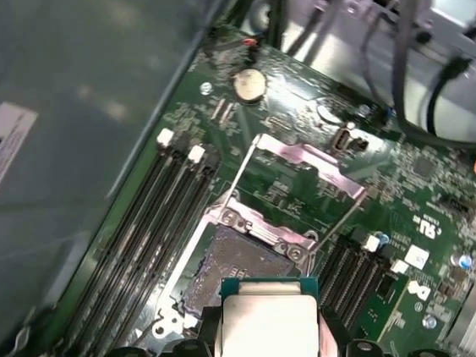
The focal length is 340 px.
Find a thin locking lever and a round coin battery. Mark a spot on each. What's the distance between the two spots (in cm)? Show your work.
Thin locking lever: at (348, 212), depth ~ 21.1 cm
Round coin battery: at (250, 85), depth ~ 20.6 cm
Gap across the image ~ 10.0 cm
Depth gap = 21.1 - 20.6 = 0.5 cm
Distance = sqrt(gap across the image**2 + depth gap**2) = sqrt(10.0**2 + 0.5**2) = 10.0 cm
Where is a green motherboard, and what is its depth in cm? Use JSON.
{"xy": [422, 197], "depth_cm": 21.4}
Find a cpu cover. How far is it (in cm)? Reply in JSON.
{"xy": [304, 154], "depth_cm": 21.2}
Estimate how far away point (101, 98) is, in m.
0.139
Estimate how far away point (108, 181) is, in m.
0.189
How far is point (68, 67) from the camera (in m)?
0.110
